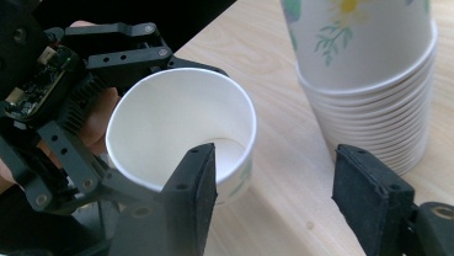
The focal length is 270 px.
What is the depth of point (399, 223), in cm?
6.9
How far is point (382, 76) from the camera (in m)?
0.123
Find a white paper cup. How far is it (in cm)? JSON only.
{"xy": [186, 108], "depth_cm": 15.9}
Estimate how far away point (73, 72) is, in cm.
14.8
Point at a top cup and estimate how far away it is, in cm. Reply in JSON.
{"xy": [362, 40], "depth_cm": 11.0}
